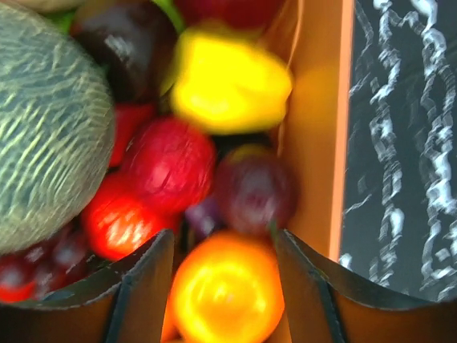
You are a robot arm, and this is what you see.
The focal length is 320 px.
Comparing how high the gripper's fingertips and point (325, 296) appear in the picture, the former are higher.
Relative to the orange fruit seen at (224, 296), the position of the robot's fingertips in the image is higher.
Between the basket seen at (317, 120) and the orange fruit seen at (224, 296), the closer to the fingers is the orange fruit.
